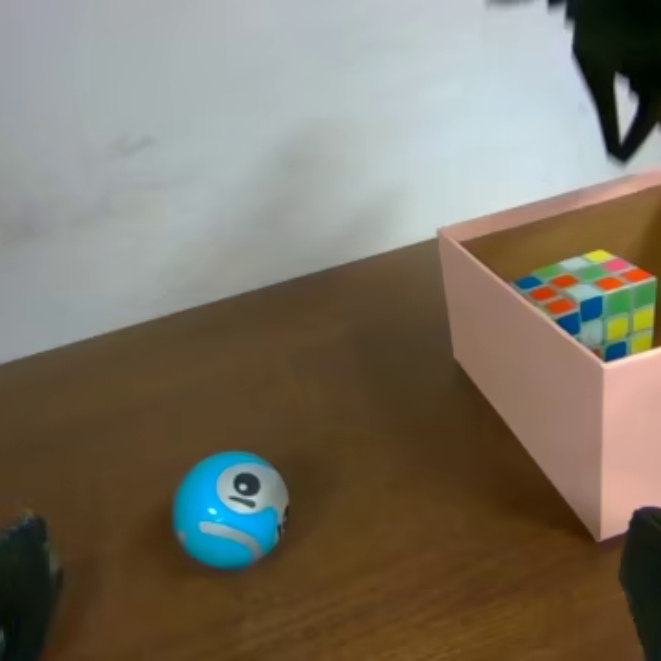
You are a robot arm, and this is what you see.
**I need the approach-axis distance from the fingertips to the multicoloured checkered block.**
Roughly 0.270 m.

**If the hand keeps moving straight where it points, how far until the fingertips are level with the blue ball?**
Roughly 0.149 m.

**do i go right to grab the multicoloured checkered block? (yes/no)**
Yes.

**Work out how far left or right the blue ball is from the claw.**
0.054 m to the left.

